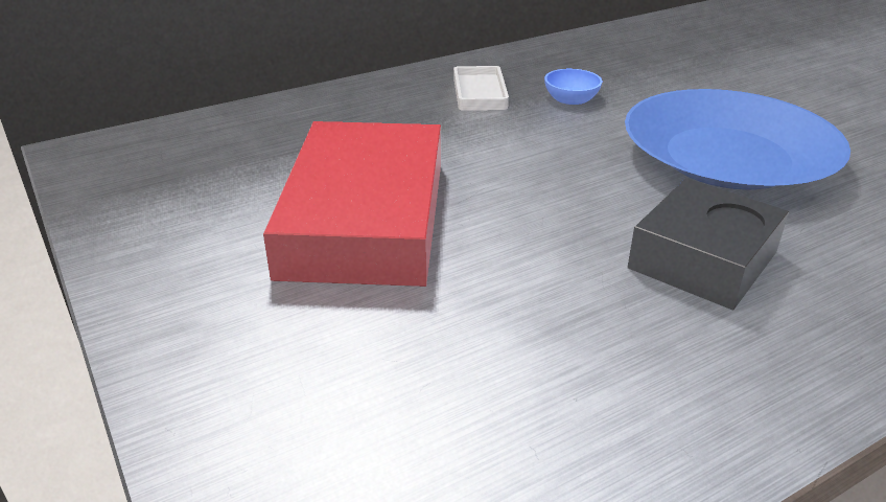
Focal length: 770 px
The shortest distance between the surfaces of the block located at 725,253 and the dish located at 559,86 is 196 mm.
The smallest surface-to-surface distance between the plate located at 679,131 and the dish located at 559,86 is 54 mm.
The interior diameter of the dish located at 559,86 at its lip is 51 mm.
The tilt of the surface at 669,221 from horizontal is 0°.
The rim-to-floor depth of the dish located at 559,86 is 15 mm.
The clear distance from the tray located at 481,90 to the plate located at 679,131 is 116 mm.
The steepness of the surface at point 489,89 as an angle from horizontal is 0°.
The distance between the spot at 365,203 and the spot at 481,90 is 288 mm.
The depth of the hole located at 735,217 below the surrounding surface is 3 mm.
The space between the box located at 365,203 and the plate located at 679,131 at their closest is 154 mm.
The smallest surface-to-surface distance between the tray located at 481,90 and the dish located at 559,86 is 38 mm.
